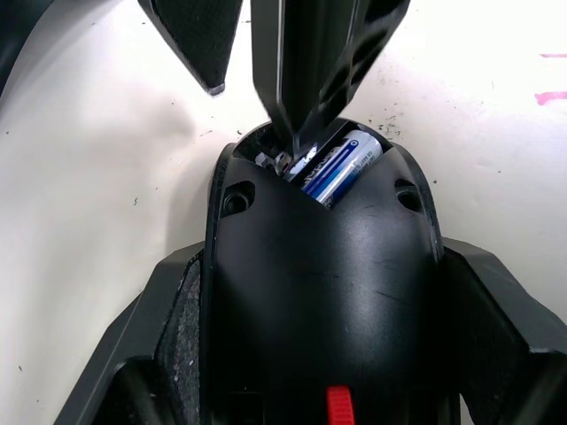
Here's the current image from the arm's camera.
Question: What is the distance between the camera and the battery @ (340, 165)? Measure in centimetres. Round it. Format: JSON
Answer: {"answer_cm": 10}

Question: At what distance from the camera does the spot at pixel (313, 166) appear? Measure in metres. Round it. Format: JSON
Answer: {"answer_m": 0.10}

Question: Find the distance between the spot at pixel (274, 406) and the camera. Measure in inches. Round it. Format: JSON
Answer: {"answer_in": 3}

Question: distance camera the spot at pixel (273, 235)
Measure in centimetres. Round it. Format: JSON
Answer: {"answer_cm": 8}

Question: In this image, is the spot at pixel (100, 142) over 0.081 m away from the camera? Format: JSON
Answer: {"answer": true}

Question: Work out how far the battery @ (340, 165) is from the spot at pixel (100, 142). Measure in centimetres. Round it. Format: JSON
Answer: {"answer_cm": 9}

